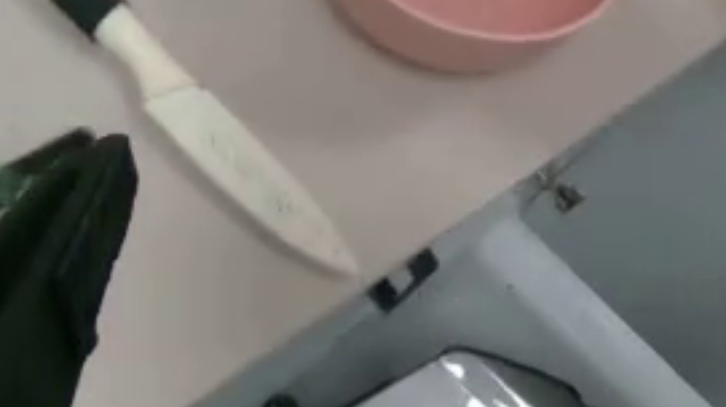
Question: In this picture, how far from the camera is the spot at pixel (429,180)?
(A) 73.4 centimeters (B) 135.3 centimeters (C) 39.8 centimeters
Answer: C

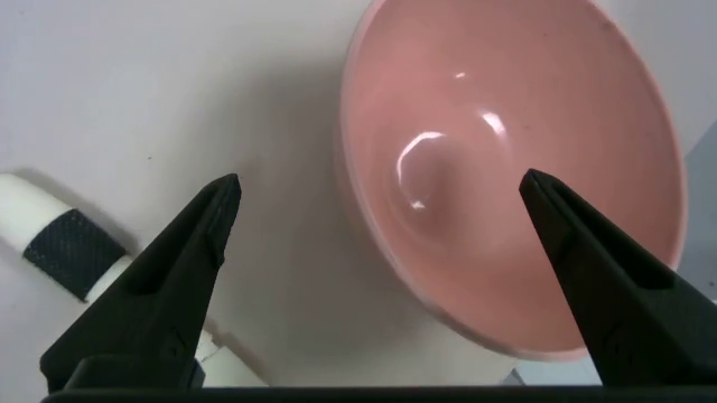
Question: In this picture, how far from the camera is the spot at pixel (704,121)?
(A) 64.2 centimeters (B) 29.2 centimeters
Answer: B

